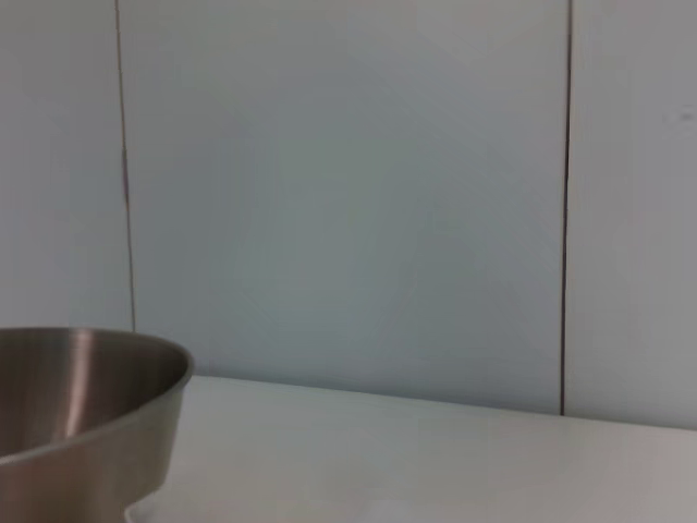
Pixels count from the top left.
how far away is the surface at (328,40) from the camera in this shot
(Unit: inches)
~20.9 inches.
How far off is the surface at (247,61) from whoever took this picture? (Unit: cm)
~56.0 centimetres.
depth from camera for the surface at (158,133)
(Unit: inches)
~23.8 inches.
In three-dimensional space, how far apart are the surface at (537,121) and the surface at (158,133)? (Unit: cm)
~33.6 centimetres.
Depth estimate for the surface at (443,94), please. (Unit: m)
~0.503 metres.
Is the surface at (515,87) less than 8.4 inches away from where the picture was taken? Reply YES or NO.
NO.
